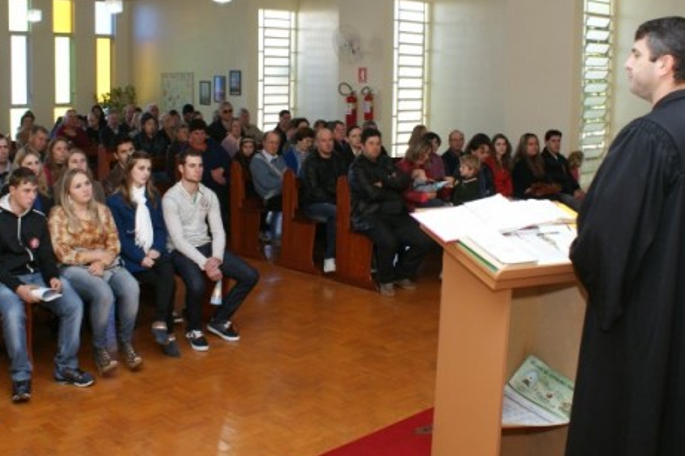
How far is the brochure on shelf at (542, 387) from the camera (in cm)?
298.7
